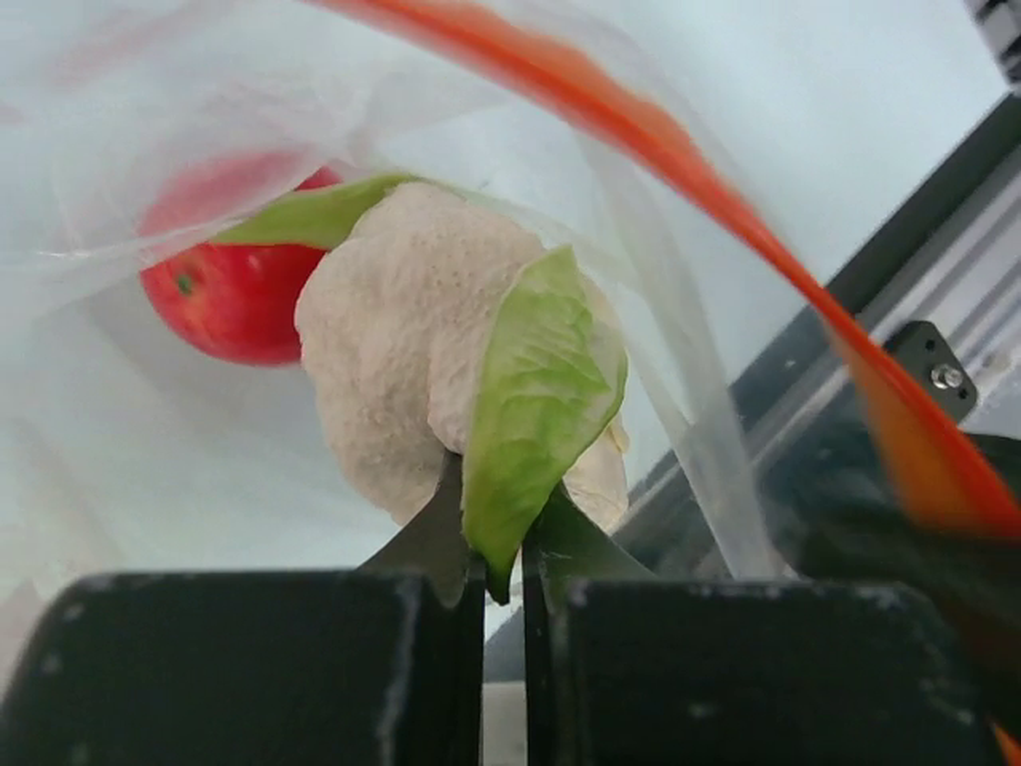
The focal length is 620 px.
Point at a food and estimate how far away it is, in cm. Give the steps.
Location: (399, 307)
Edges: (344, 473), (454, 196)
Apparent size = sqrt((454 - 344)^2 + (473 - 196)^2) = 298 px
Real size: about 6.8 cm
Distance = focal length * real size / apparent size = 620 * 6.8 / 298 = 14.1 cm
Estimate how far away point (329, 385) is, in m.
0.137
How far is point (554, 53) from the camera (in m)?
0.286
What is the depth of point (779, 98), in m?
0.319
